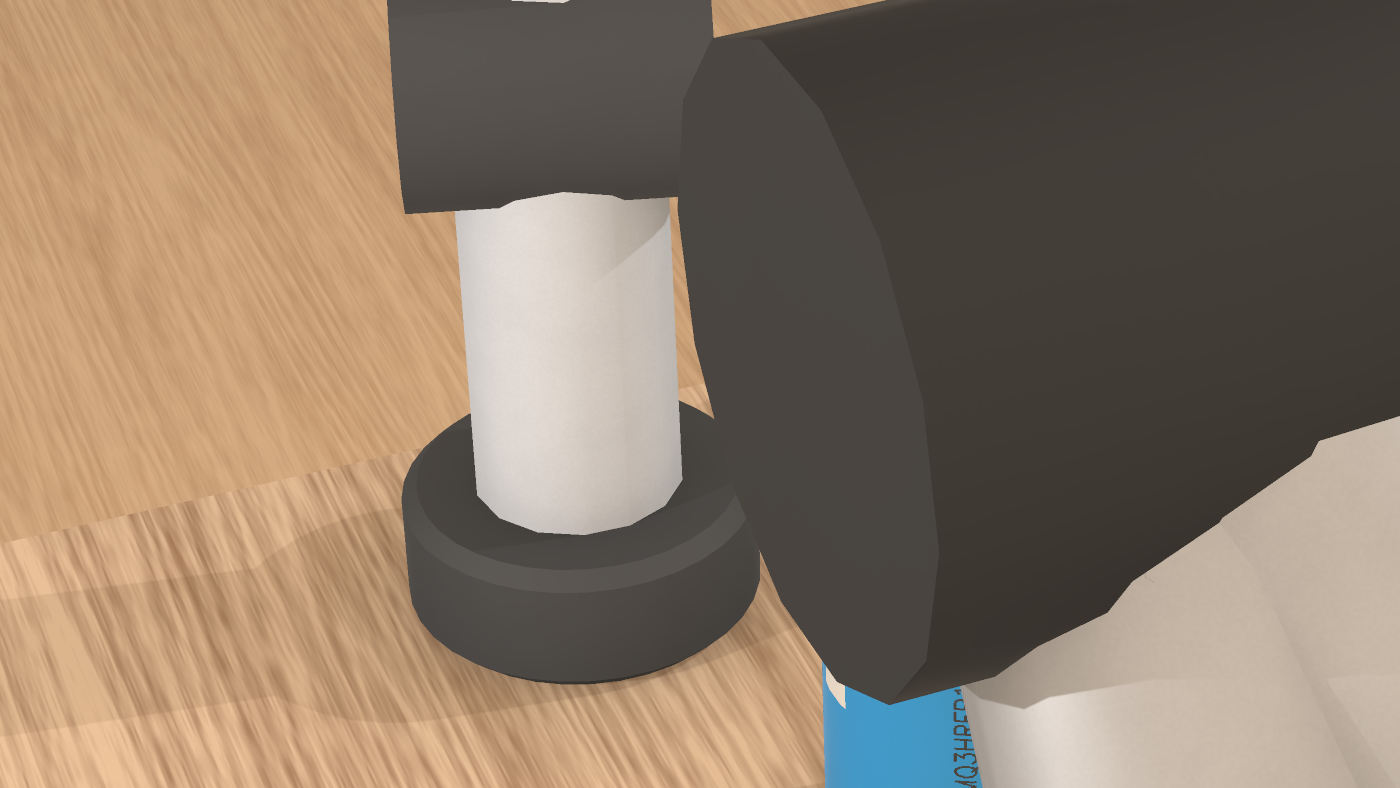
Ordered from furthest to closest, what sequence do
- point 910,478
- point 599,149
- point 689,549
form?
point 689,549, point 599,149, point 910,478

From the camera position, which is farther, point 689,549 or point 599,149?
point 689,549

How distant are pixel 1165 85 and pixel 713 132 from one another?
77 millimetres

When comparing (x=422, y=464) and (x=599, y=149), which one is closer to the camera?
(x=599, y=149)

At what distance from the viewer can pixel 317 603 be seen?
1094 mm

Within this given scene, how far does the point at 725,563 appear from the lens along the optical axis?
3.477 ft

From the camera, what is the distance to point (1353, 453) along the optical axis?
627 mm

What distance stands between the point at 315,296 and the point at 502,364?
4.798 feet

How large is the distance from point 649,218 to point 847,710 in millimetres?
134

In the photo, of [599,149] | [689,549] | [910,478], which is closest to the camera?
[910,478]

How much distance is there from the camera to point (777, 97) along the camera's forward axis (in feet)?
2.071

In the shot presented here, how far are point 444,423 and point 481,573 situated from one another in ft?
4.350

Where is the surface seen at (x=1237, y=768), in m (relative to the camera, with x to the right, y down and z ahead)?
(0.079, 0.055, 0.632)

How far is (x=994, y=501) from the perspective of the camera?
0.610 metres

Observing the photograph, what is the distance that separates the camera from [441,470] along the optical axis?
108.0 centimetres

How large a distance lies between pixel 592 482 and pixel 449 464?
5.1 cm

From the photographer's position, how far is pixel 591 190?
1.001m

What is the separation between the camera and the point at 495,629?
1054mm

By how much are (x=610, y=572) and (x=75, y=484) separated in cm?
133.0

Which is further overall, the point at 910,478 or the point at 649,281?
the point at 649,281

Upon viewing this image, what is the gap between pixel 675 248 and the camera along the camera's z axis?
2514mm

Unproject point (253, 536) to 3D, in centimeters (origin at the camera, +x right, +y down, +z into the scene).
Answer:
(-11.6, 3.7, 112.0)

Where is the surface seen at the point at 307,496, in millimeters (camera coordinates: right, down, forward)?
(-103, 27, 1134)
